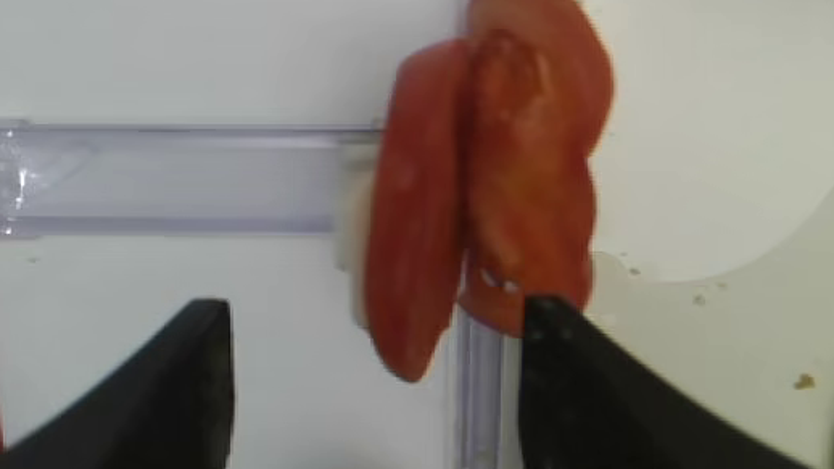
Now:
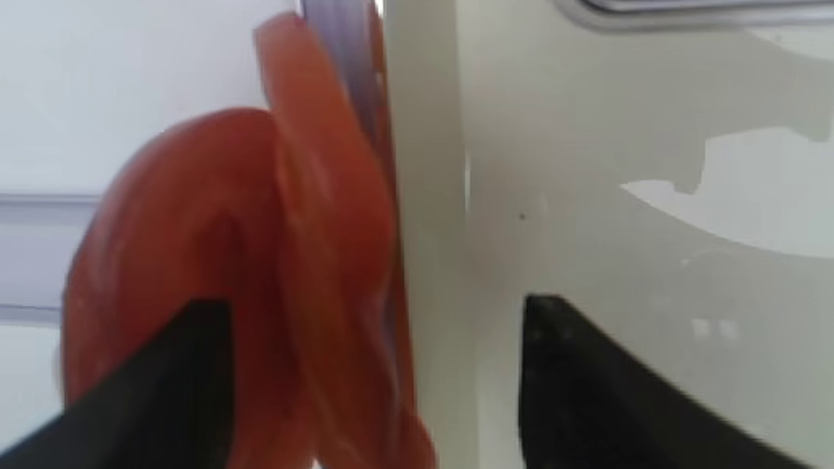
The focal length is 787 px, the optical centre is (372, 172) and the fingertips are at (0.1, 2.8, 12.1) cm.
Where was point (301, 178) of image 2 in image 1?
[541, 75]
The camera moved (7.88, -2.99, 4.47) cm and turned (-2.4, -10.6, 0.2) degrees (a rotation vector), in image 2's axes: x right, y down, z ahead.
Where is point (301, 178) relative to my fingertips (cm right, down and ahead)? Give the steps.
In image 1: (541, 75)
Lens distortion: small
Corrected for the turn = (541, 75) rotated by (2.4, 10.6, -0.2) degrees = (703, 33)
Disparity in x = 703 − 301 = 402 px
Pixels from centre = 703 − 372 = 331 px
Depth = (focal length × move right − pixels from centre × move ahead) ÷ disparity = (787 × 7.88 − 331 × 4.47) ÷ 402 = (6201.56 − 1479.57) ÷ 402 = 4721.99 ÷ 402 = 11.7 cm
Right of the camera = (x − centre x) × depth ÷ focal length = (301 − 372) × 11.7 ÷ 787 = -1.1 cm
Down from the camera = (y − centre y) × depth ÷ focal length = (178 − 172) × 11.7 ÷ 787 = 0.1 cm
Offset = (right, down, depth) − fingertips = (-1.1, 0.1, 11.7) − (0.1, 2.8, 12.1) = (-1.2, -2.7, -0.4) cm
Would the fingertips close on that exact spot? no
